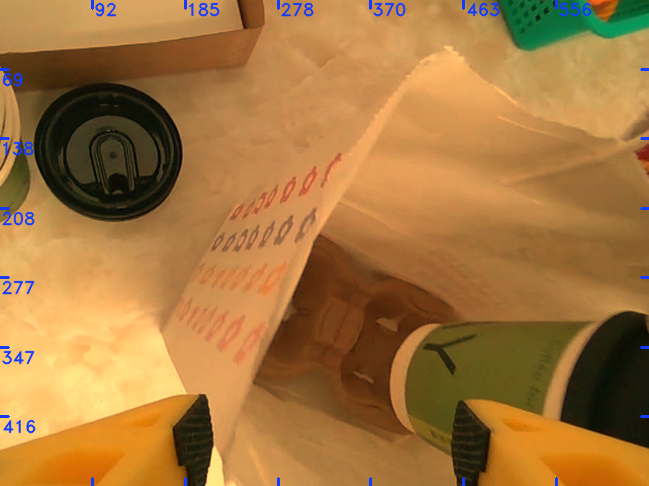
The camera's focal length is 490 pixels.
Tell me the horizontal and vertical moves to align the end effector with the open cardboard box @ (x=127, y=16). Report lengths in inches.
5.8 to the left and 2.6 up
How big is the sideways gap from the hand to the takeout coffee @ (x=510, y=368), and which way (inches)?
2.7 to the right
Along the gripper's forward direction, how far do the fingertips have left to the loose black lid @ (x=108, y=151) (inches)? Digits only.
10.1
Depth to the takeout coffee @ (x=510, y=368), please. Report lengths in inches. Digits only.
7.4
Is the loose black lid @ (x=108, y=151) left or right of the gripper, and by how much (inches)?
6.1 to the left
